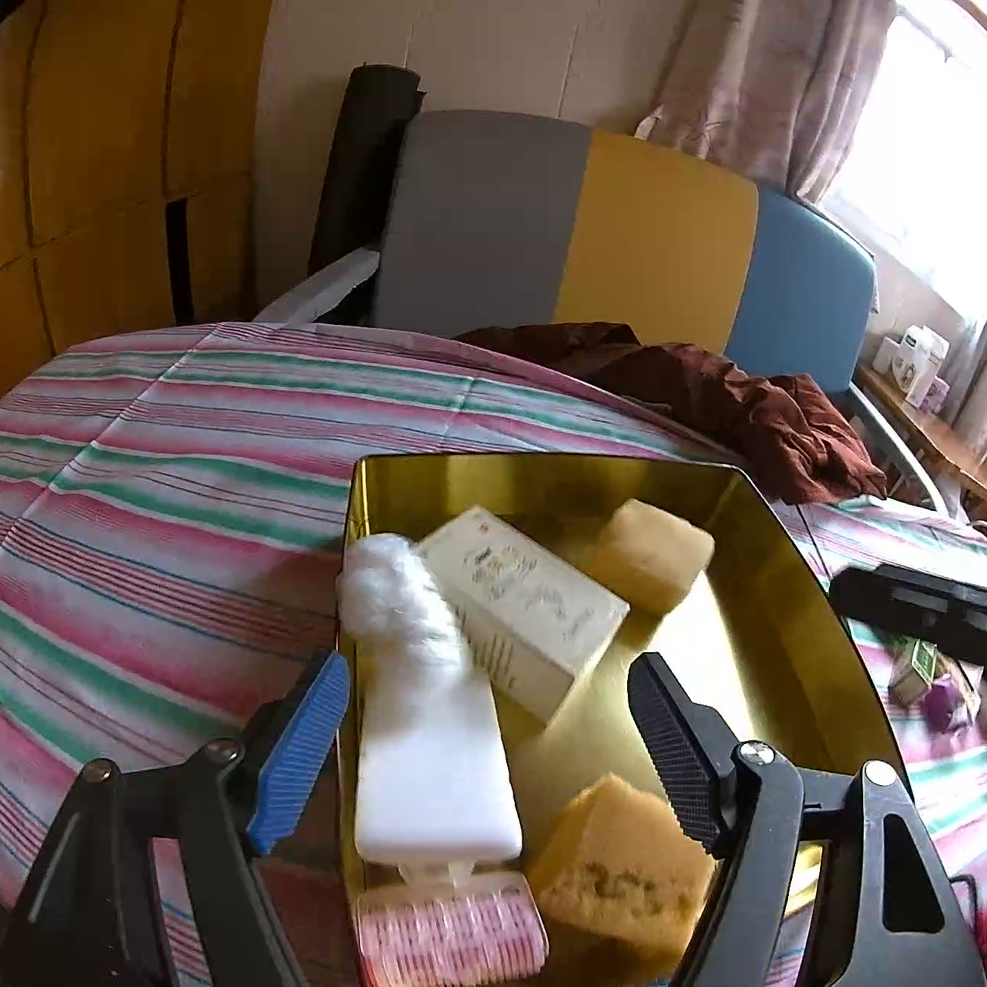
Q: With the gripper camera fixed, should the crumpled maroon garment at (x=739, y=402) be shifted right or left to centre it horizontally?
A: left
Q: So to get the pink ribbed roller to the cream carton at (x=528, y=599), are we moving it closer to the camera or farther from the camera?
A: farther
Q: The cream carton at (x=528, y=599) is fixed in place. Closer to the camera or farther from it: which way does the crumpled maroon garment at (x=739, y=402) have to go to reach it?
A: closer
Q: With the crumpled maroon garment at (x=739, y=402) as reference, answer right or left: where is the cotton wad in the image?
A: left
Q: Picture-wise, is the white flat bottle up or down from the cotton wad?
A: down
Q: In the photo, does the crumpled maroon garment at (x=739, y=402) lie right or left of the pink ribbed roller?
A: right
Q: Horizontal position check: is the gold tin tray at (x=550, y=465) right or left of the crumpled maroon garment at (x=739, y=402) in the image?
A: left
